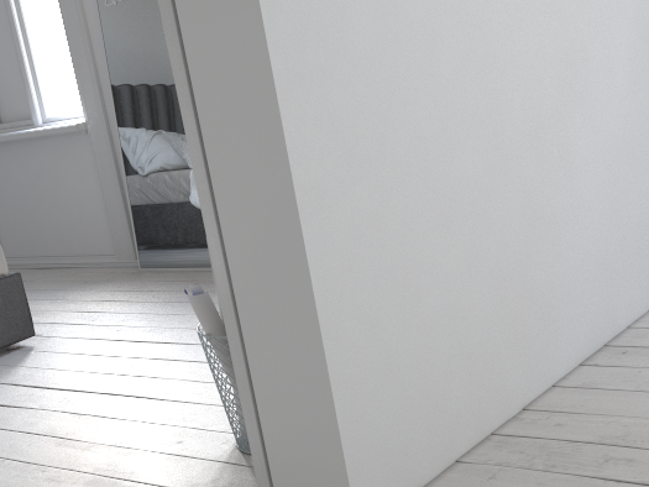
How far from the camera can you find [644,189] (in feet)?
11.7

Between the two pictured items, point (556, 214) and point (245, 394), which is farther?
point (556, 214)

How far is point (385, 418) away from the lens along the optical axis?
2.43m

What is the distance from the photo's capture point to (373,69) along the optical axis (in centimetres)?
243

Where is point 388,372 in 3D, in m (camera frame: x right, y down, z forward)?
(0.14, 0.29, 2.45)

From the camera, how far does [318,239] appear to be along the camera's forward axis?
226cm

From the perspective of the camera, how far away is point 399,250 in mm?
2488

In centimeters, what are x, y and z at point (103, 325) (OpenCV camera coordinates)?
(-97, 36, 476)

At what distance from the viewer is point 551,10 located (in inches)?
121

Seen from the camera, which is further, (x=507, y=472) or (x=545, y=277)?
(x=545, y=277)

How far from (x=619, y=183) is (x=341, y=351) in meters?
1.47

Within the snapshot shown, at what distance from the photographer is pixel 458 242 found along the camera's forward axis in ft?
8.80

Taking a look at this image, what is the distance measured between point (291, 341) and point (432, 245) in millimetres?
470

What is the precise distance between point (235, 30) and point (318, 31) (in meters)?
0.18

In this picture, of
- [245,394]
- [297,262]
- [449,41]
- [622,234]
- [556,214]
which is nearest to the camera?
[297,262]

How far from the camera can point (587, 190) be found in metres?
3.24

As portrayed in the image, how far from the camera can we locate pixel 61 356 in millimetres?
4355

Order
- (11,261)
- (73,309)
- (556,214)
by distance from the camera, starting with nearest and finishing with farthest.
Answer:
1. (556,214)
2. (73,309)
3. (11,261)

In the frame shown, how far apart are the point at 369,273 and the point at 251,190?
33 centimetres

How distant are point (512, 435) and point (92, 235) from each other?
3.97 m

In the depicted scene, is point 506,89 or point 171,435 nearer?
point 506,89

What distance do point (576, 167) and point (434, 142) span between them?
2.44ft

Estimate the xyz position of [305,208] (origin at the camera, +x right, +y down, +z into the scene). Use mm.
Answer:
(-38, -71, 2231)
